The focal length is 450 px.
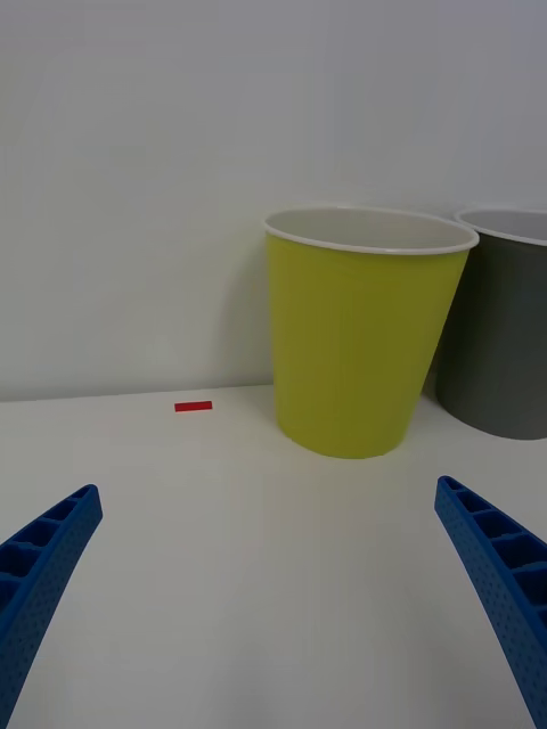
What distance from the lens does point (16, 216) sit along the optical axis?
0.46 m

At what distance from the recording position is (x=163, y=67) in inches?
16.48

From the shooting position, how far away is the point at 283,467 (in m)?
0.46

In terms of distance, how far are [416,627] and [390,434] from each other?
19.5cm

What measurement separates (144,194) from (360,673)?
46.3 centimetres

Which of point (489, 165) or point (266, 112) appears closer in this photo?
point (266, 112)

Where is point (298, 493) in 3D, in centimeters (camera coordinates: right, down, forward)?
(2.5, 12.2, 43.1)

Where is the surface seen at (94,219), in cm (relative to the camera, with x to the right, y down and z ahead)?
(-18.8, -15.6, 47.2)

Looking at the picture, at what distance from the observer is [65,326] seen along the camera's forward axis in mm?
524

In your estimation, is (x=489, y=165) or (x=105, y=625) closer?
(x=105, y=625)

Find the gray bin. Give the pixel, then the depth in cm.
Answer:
(508, 332), 46.0 cm

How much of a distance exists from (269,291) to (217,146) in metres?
0.16

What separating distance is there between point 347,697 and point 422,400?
0.38 m

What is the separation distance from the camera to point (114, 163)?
0.45m

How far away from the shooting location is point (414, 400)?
0.47m

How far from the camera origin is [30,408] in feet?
1.77

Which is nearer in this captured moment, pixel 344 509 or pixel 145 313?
pixel 344 509

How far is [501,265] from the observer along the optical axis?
438mm

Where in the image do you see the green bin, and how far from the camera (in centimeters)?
(361,332), 39.1 centimeters
